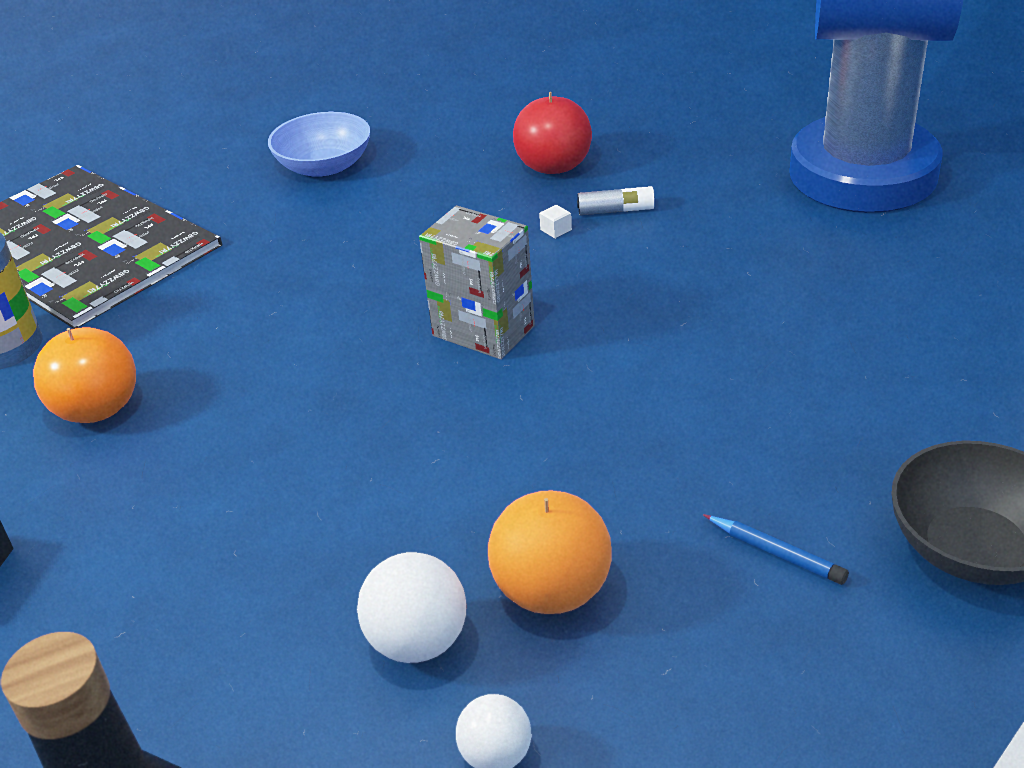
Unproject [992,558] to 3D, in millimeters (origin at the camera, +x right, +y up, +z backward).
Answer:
(310, -113, -795)

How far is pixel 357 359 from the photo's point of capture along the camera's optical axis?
1.009 metres

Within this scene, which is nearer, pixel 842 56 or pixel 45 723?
pixel 45 723

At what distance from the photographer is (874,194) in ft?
3.646

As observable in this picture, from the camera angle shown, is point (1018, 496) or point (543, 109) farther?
point (543, 109)

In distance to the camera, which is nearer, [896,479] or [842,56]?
[896,479]

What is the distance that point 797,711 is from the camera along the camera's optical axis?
72.0 cm

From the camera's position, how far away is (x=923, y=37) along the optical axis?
1046 mm

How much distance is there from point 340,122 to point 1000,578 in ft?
2.678

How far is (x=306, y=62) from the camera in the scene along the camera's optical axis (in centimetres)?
146.3

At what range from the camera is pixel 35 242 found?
3.828ft

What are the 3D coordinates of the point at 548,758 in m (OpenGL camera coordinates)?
(0.021, -0.215, -0.707)

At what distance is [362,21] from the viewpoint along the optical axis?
1.547 metres

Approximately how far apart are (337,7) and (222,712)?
1.084m

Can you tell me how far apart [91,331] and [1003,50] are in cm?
101.7

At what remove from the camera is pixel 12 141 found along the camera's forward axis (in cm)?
135.5

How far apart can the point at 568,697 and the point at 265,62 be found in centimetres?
98.5
